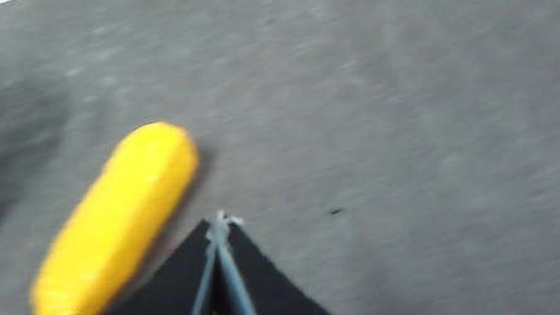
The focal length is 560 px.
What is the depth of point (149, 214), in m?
0.296
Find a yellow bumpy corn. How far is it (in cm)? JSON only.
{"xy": [97, 250], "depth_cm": 27.3}
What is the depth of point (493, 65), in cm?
34.9
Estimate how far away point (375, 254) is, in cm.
25.9
